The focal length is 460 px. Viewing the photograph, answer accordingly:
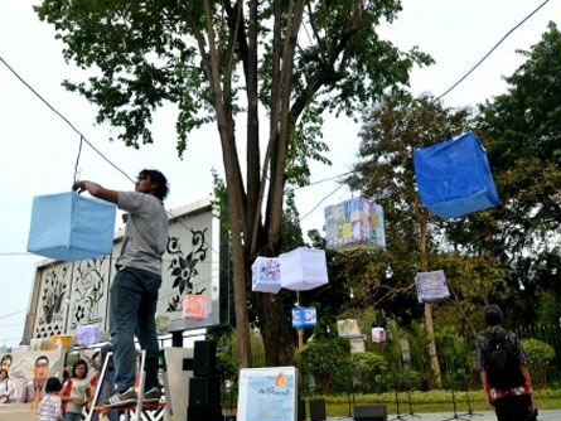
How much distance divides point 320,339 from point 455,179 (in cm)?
1456

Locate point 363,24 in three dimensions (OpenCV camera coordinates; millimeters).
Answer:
(1634, -3635, 9224)

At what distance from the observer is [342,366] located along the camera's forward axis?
19051 mm

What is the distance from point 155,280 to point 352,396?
46.6 ft

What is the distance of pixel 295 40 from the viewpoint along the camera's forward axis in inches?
351

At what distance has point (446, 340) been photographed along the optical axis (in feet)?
58.9

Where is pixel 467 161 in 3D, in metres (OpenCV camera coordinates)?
(2.60, -0.67, 6.43)

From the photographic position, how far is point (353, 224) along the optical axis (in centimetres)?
1095

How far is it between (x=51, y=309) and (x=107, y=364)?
22.6 metres

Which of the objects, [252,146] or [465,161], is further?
[252,146]

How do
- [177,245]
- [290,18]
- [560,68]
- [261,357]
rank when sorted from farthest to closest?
[261,357], [560,68], [177,245], [290,18]

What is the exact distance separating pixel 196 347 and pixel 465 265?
11.0 meters

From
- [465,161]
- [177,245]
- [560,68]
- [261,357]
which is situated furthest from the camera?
[261,357]

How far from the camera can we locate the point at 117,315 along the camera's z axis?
314 centimetres

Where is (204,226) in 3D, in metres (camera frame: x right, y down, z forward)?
(-2.59, 0.55, 15.85)

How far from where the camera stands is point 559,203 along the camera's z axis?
17.5 metres

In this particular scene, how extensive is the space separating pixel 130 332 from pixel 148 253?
1.86ft

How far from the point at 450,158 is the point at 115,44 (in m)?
6.48

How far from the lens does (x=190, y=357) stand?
13.6 meters

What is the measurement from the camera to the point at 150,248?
11.1ft

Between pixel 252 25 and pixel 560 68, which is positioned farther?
pixel 560 68

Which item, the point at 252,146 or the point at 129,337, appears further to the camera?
the point at 252,146

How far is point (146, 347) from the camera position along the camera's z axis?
3352mm
